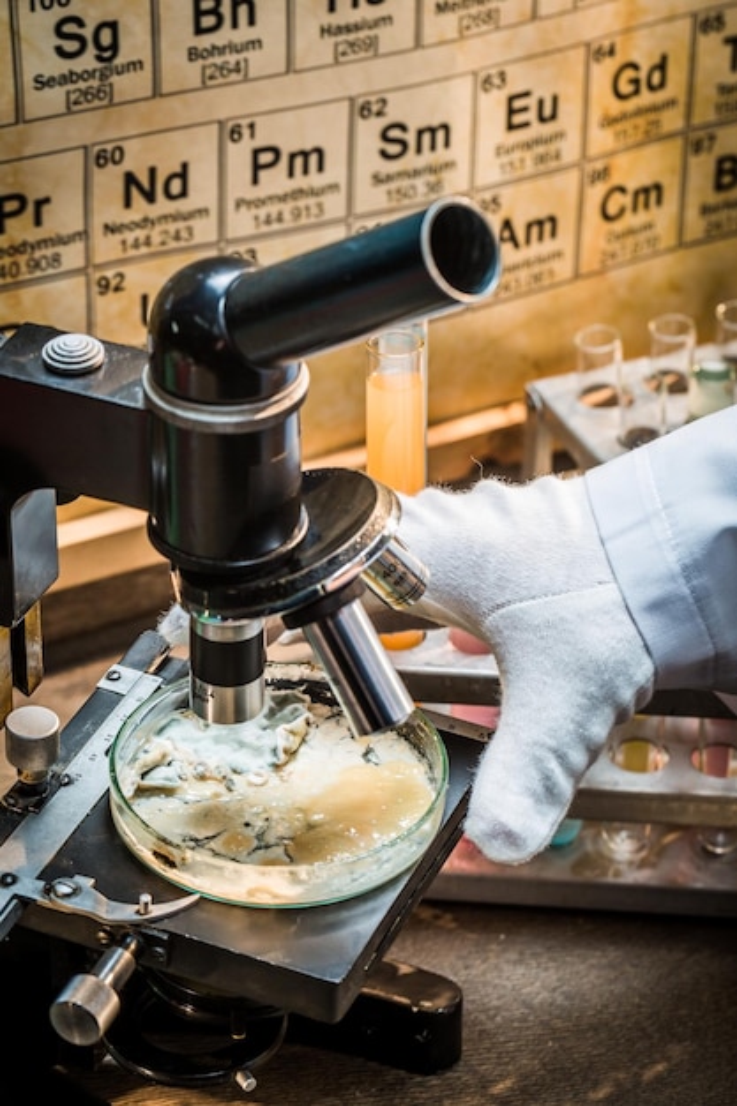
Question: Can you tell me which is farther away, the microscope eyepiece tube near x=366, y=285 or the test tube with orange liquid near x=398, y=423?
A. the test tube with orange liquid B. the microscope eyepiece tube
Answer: A. the test tube with orange liquid

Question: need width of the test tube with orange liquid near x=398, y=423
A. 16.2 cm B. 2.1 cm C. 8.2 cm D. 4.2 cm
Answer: B. 2.1 cm

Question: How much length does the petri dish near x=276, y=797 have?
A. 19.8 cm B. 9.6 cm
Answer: B. 9.6 cm

